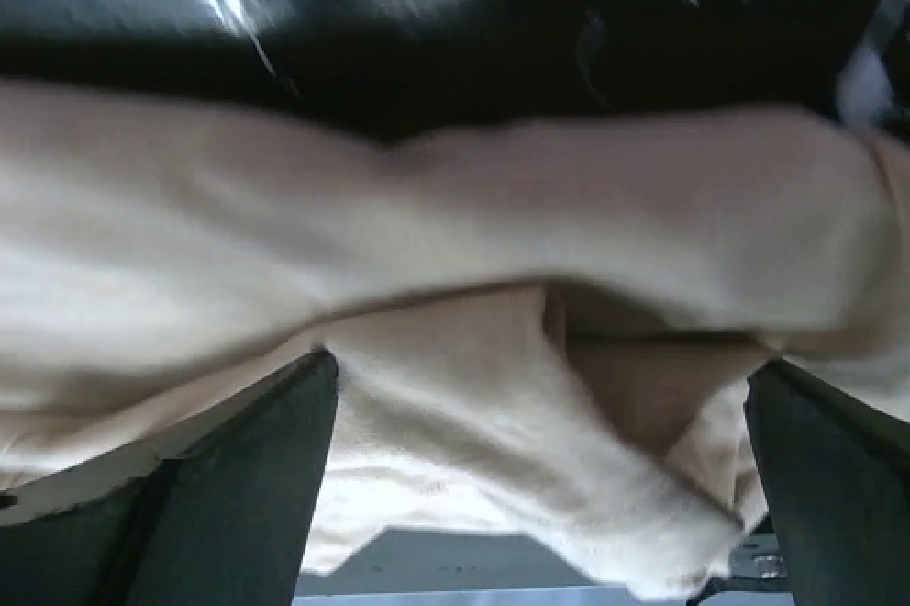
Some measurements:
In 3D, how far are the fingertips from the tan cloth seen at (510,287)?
0.034 m.
